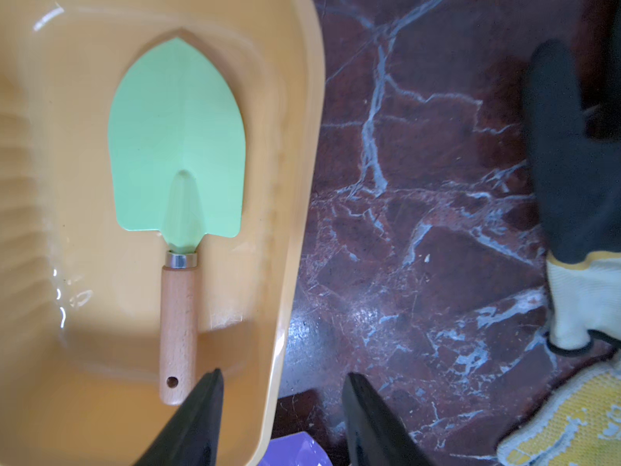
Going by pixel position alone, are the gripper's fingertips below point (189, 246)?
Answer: Yes
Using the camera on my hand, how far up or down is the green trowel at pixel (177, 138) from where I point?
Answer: Up 7 centimeters
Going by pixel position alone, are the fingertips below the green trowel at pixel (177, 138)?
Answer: Yes
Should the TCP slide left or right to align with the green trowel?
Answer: Left
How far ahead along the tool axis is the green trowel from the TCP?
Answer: About 9 centimeters
